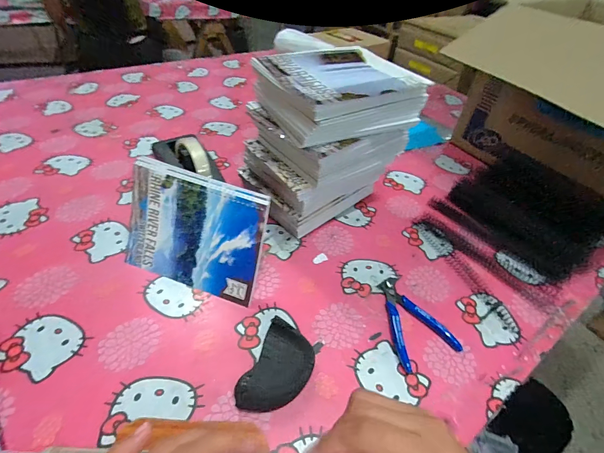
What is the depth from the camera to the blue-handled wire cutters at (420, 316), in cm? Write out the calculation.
Opposite edges: (378, 285), (462, 350)
Actual size across the view ≈ 14.4 cm
Size in the image = √((462 - 378)² + (350 - 285)²) = 106 px
Focal length ≈ 320 px
Depth = focal length × actual size / size in the image = 320 × 14.4 / 106 = 43.5 cm
